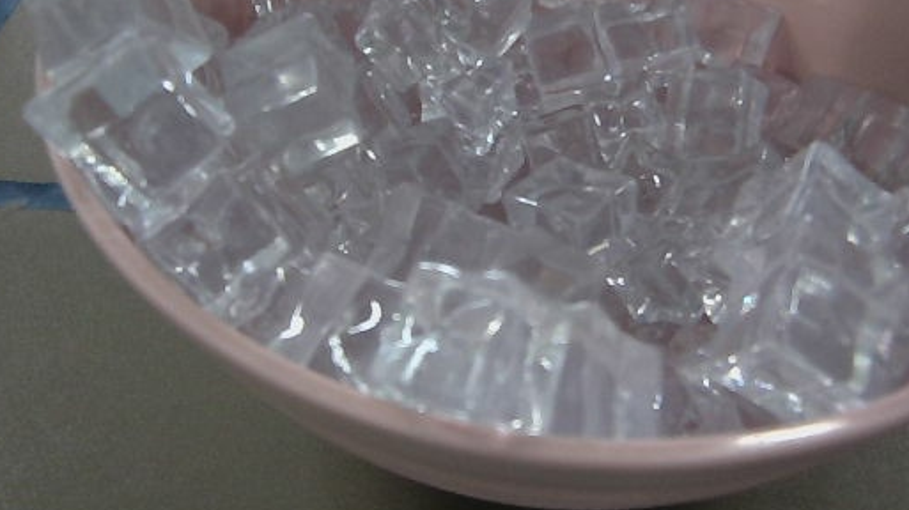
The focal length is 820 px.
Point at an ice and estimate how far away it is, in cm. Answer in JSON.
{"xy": [130, 117], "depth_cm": 13.1}
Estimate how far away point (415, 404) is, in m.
0.11
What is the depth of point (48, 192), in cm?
24.7
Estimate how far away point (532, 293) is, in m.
0.13
